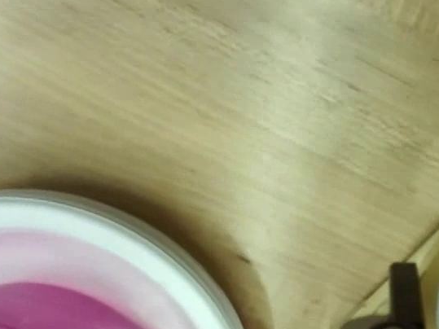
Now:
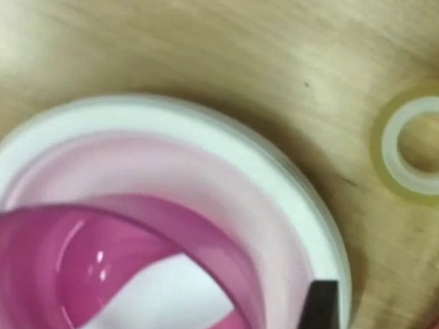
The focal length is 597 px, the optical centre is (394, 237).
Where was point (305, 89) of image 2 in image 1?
[192, 178]
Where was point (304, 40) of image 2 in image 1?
[186, 132]
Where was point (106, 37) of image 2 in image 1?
out of view
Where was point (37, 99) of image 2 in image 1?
out of view
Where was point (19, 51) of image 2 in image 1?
out of view
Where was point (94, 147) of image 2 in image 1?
out of view
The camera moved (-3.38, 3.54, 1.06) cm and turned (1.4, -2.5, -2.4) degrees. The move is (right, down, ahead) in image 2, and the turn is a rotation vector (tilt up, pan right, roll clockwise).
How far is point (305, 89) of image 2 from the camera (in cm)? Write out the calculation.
Match in image 1: (192, 178)
Lens distortion: small
Without the rotation = (192, 178) rotated by (-1.4, 2.5, 2.4) degrees = (223, 186)
Parallax in y = 186 - 89 = 97 px
Pixels from centre = 186 - 237 = -51 px
Depth = (focal length * move down - pixels from centre * move ahead) / parallax = (597 * 3.54 - (-51) * 1.06) / 97 = (2113.38 - (-54.06)) / 97 = 2167.44 / 97 = 22.3 cm
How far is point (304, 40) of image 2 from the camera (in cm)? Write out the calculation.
Match in image 1: (186, 132)
Lens distortion: small
Without the rotation = (186, 132) rotated by (-1.4, 2.5, 2.4) degrees = (220, 140)
Parallax in y = 140 - 40 = 100 px
Pixels from centre = 140 - 237 = -97 px
Depth = (focal length * move down - pixels from centre * move ahead) / parallax = (597 * 3.54 - (-97) * 1.06) / 100 = (2113.38 - (-102.82)) / 100 = 2216.2 / 100 = 22.2 cm
